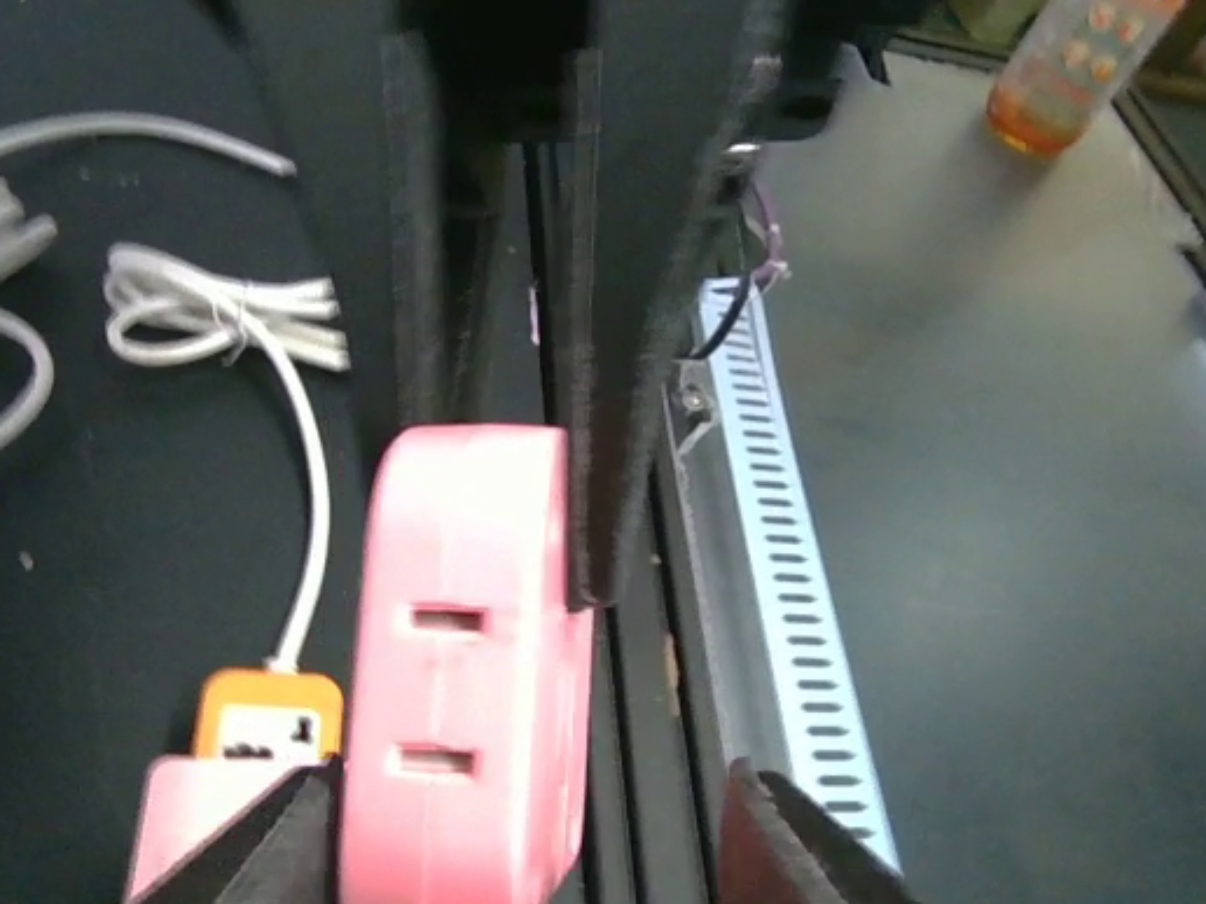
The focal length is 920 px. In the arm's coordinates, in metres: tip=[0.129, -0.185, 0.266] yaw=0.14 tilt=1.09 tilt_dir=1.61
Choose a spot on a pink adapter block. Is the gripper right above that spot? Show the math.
Pink adapter block: pixel (466, 753)
Where the gripper would land: (540, 821)
Offset right in the image ≈ -0.010 m
Offset up in the image ≈ 0.000 m
Image right, in the arm's axes = (cos(yaw), sin(yaw)) = (cos(0.14), sin(0.14)) = (0.990, 0.140)
Image up, in the arm's axes = (-sin(yaw), cos(yaw)) = (-0.140, 0.990)
Move = offset right × image right + offset up × image up = -0.010 × (0.990, 0.140) + 0.000 × (-0.140, 0.990) = (-0.010, -0.001) m
New position = tip + move = (0.129, -0.185) + (-0.010, -0.001) = (0.119, -0.186) m
Length of the move = √((-0.010)² + (-0.001)²) = 0.010 m
Lined up (within 0.02 m)? 0.010 < 0.02, so yes
